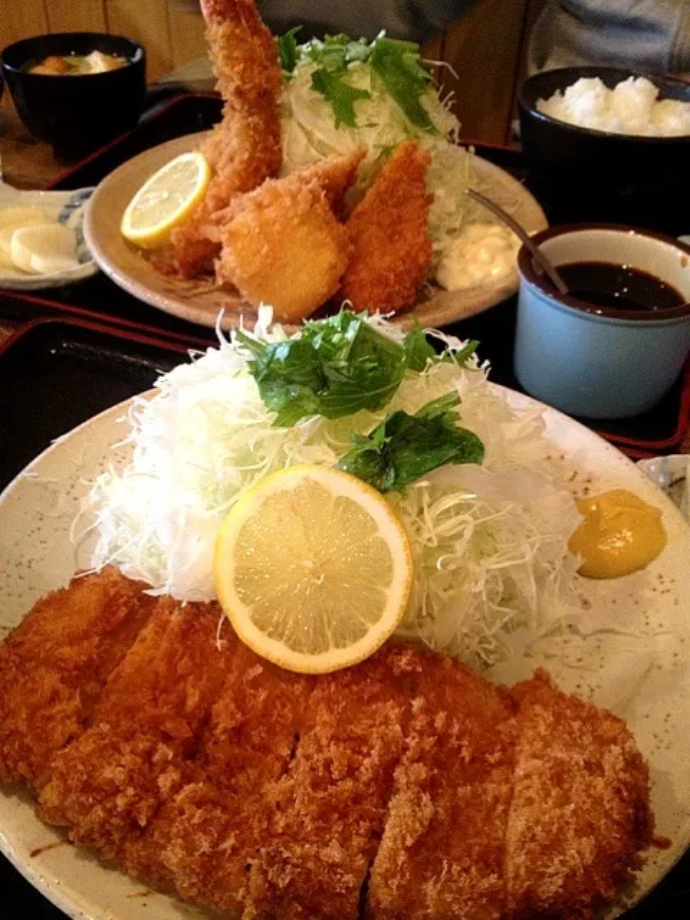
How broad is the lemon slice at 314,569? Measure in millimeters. 62
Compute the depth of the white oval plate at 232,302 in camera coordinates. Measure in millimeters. 583
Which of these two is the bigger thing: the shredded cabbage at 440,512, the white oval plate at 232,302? white oval plate
